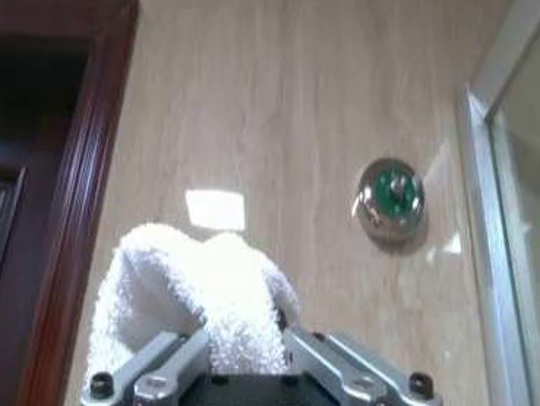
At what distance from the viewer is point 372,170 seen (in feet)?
2.25

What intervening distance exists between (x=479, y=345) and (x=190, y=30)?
0.55 m

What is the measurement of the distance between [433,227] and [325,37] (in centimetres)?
29.1

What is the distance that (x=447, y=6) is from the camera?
2.737 feet

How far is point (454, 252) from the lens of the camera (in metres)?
0.67

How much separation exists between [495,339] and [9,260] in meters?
0.70

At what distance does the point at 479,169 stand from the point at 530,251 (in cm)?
10.8

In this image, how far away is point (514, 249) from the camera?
25.64 inches

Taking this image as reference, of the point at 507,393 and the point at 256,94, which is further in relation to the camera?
the point at 256,94

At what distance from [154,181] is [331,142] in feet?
0.87

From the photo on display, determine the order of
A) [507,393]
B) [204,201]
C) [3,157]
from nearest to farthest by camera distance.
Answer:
[507,393] < [204,201] < [3,157]

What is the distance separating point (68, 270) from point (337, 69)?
0.47 m

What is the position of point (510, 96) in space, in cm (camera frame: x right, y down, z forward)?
(33.5, -11.4, 70.1)

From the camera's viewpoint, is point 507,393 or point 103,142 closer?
point 507,393

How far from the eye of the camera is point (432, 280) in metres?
0.65

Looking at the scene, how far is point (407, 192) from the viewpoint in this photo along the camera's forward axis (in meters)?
0.67

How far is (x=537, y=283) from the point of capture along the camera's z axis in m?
0.62

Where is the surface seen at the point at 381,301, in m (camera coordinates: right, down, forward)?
(0.139, 0.092, 0.630)

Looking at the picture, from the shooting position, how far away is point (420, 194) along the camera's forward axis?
2.212 feet

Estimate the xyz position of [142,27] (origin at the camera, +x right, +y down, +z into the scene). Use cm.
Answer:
(-21.9, -22.6, 78.7)

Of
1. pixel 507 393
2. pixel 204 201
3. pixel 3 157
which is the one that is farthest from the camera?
pixel 3 157

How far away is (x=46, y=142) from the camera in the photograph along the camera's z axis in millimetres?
805
